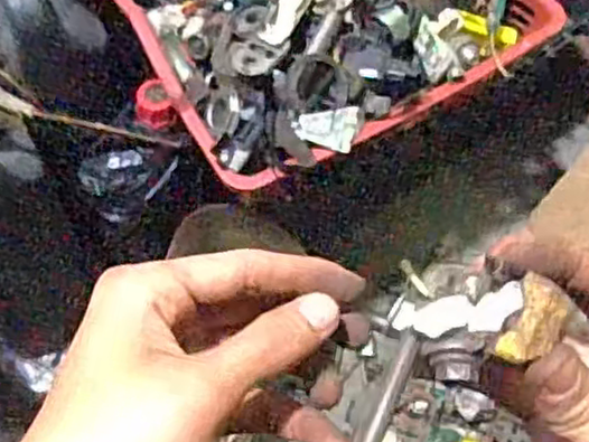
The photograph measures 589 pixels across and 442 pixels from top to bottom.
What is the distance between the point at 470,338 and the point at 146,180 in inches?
19.67

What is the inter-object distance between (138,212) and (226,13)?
0.202m

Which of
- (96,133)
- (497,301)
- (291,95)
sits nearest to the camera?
(497,301)

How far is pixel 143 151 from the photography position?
2.271 ft

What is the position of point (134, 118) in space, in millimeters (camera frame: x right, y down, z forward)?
(-140, -90, 679)

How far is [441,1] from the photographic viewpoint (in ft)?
2.053

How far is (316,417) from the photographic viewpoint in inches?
10.75

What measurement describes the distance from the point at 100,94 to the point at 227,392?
1.534 feet

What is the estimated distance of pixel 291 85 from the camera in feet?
1.952

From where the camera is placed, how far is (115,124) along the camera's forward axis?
0.670 metres

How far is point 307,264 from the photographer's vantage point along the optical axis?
27.9cm

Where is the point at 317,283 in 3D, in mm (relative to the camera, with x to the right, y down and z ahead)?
(8, 22, 277)

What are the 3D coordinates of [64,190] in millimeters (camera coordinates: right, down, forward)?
(-196, -26, 658)

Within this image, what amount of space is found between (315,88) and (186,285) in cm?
35.7

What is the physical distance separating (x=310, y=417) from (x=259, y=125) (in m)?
0.339

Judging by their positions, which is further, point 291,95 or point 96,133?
point 96,133

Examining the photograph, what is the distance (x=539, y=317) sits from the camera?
0.237 meters

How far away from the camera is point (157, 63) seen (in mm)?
594

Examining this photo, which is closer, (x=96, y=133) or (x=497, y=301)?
(x=497, y=301)

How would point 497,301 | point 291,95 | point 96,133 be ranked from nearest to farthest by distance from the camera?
point 497,301 → point 291,95 → point 96,133

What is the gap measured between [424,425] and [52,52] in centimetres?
47.9

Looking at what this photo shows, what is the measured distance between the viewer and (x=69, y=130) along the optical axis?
0.645 metres
